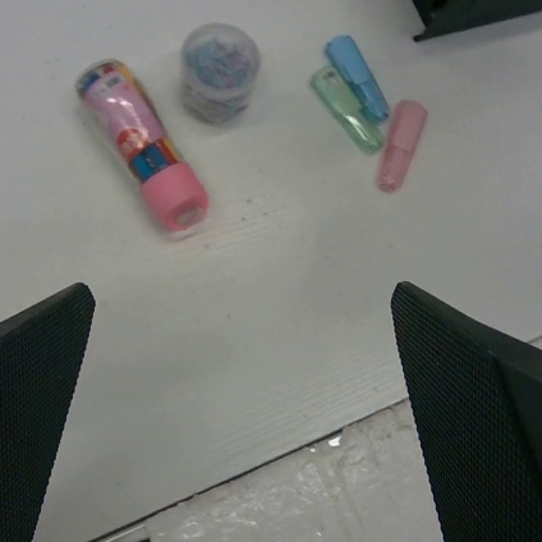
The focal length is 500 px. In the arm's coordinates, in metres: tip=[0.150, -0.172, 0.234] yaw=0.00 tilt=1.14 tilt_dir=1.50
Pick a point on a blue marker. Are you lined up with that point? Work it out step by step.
Blue marker: at (341, 50)
Spot straight below the gripper: (201, 361)
Error right in the image ≈ 0.111 m
Error up in the image ≈ 0.263 m
Image right, in the arm's axes = (cos(yaw), sin(yaw)) = (cos(0.00), sin(0.00)) = (1.000, 0.000)
Image up, in the arm's axes = (-sin(yaw), cos(yaw)) = (0.000, 1.000)
Move = error right × image right + error up × image up = 0.111 × (1.000, 0.000) + 0.263 × (0.000, 1.000) = (0.111, 0.263) m
Goal = tip + move = (0.150, -0.172) + (0.111, 0.263) = (0.261, 0.091) m
Distance to move = √(0.111² + 0.263²) = 0.285 m
Lined up (within 0.02 m)? 0.285 ≥ 0.02, so no
